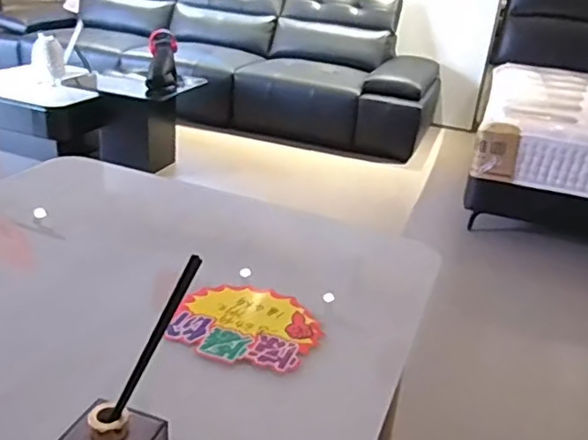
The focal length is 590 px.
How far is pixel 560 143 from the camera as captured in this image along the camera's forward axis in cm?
263.1

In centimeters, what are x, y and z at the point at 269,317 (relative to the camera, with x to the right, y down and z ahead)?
(-3.2, 12.5, 75.4)

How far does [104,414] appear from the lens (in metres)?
0.46

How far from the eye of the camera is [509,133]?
2676 millimetres

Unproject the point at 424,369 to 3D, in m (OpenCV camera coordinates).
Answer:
(0.352, 0.404, 1.588)

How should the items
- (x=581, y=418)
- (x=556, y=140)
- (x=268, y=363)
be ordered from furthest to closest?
1. (x=556, y=140)
2. (x=581, y=418)
3. (x=268, y=363)

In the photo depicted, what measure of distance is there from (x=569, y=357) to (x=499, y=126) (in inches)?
52.60

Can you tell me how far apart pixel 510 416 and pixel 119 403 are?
1434mm

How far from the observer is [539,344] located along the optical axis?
168.4 cm

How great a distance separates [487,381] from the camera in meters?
1.63

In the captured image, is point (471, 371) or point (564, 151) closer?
point (471, 371)

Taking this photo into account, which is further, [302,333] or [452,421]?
[452,421]

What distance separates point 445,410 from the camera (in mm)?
1594

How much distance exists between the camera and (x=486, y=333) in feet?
5.45

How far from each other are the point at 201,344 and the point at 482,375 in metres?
1.16

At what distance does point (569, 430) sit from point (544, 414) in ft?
0.23

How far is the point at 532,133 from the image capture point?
2666 millimetres

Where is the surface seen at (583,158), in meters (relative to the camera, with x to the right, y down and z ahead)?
(1.300, -0.275, 2.644)

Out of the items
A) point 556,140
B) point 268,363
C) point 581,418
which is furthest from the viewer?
point 556,140

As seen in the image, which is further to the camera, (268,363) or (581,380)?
(581,380)

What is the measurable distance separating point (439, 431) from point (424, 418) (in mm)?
58

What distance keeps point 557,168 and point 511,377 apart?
54.31 inches

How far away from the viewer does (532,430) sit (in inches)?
63.53
